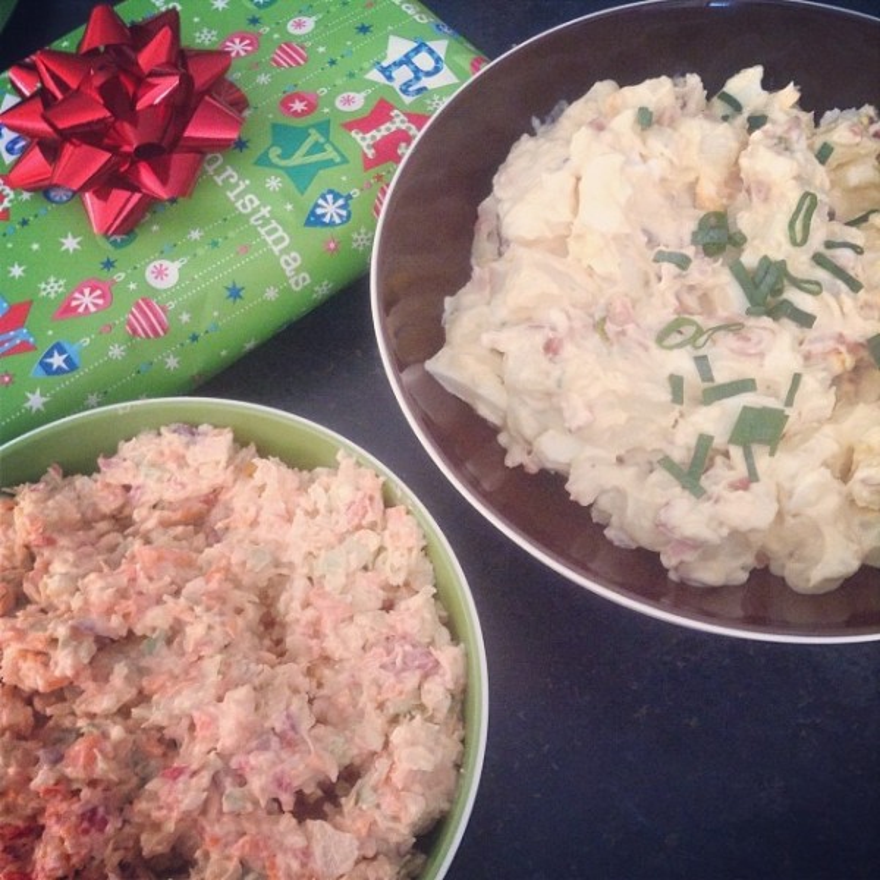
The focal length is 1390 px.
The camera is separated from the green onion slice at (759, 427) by 61 cm.
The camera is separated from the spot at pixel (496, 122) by 70 cm.
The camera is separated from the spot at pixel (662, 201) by 66 cm.
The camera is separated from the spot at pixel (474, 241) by 70 cm.
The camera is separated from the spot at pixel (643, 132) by 67 cm.
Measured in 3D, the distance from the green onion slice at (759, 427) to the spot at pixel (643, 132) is 16 cm.
